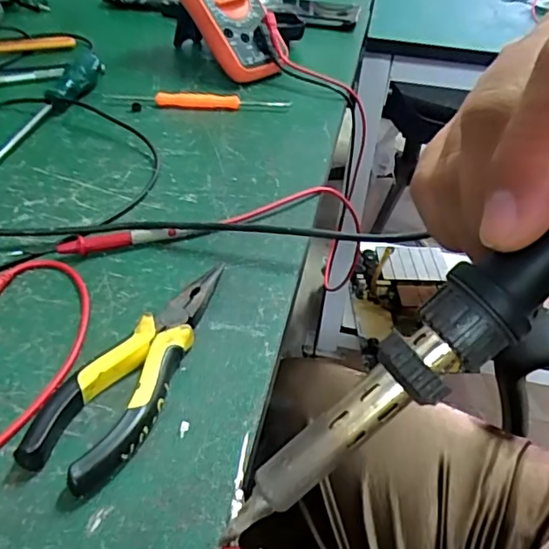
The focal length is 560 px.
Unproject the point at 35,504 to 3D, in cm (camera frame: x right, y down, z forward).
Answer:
(-10.3, 9.9, 24.2)

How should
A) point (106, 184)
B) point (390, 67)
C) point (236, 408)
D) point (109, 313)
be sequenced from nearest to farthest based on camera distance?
point (236, 408) < point (109, 313) < point (106, 184) < point (390, 67)

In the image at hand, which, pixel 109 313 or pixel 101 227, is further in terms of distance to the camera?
pixel 101 227

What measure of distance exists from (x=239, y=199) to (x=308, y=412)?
22.4cm

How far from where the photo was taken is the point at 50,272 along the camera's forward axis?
35.5cm

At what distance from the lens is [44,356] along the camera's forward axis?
303 millimetres

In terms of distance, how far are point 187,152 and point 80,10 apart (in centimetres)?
39.6

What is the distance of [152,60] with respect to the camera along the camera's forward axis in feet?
2.027

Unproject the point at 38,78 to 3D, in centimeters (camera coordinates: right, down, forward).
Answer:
(-23.4, -19.4, 55.8)

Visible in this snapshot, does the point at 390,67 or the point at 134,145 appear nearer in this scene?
the point at 134,145

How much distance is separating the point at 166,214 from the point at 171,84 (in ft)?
0.764

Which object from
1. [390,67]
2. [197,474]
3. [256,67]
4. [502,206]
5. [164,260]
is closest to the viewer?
[502,206]

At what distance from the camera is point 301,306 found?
140.8cm

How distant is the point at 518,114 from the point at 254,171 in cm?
34.2

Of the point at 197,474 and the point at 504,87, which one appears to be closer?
the point at 504,87

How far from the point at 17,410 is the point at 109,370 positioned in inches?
1.90

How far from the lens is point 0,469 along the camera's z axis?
0.832 feet

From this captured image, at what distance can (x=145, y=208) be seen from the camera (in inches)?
16.23

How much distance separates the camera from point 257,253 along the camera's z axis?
1.237ft

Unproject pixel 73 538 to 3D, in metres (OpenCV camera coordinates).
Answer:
(-0.083, 0.109, 0.232)

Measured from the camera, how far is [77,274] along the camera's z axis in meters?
0.352

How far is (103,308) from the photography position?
333mm

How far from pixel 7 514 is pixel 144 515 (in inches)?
2.26
